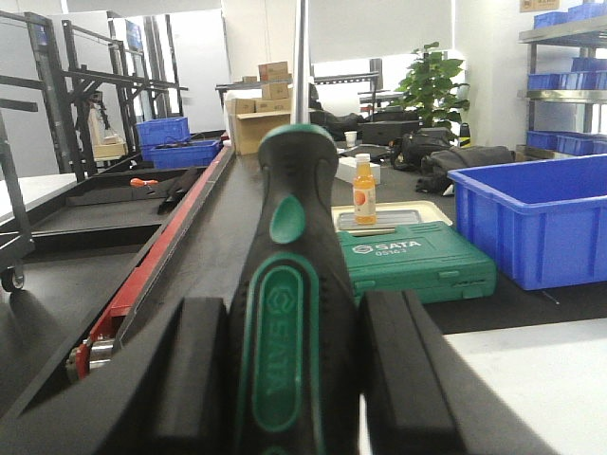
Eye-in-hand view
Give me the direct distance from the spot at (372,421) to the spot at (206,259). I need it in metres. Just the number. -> 1.077
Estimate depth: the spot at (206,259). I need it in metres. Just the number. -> 1.140
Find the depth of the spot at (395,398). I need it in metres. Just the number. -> 0.079
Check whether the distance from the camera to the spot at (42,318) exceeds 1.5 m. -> No
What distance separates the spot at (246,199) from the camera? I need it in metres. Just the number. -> 1.668
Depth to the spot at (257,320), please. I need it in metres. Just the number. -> 0.102
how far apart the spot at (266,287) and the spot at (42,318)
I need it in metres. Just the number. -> 1.263
